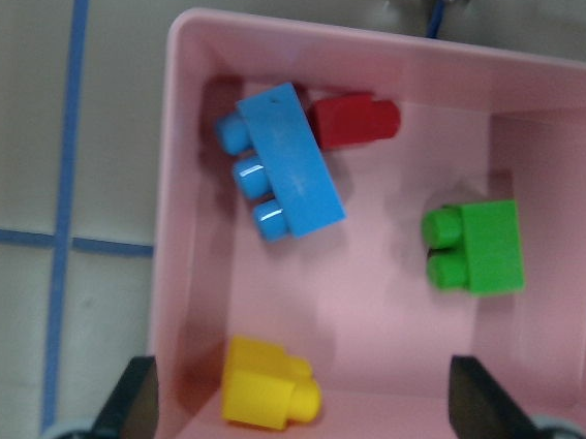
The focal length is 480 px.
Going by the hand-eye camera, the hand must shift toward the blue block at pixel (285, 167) up.
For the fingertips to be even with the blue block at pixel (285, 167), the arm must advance 167 millimeters.
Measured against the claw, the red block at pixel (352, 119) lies right.
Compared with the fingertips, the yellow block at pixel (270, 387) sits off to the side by 12 millimeters left.
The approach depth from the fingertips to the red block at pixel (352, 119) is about 188 millimeters.
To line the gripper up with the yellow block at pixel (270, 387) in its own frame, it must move 82 millimeters down.
